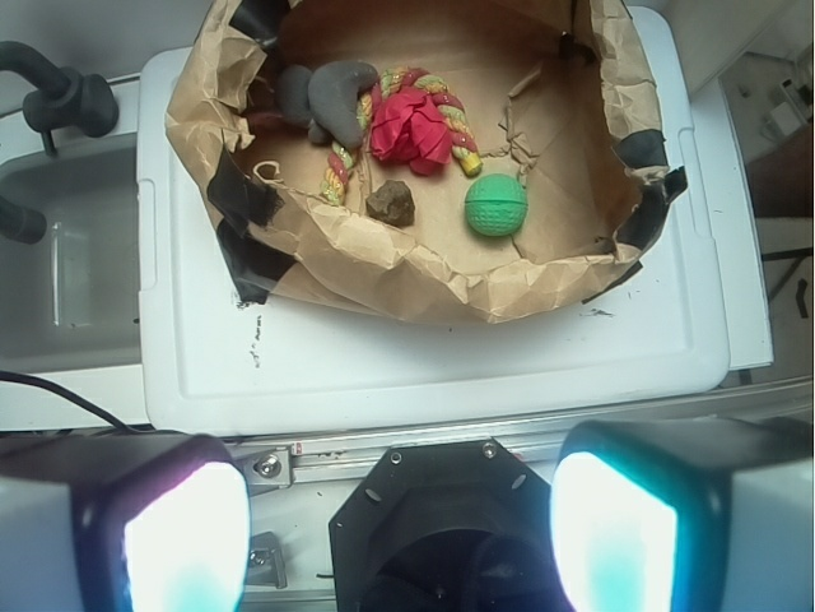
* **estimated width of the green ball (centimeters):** 3.9
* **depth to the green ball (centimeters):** 25.7
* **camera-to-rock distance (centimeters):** 26.5
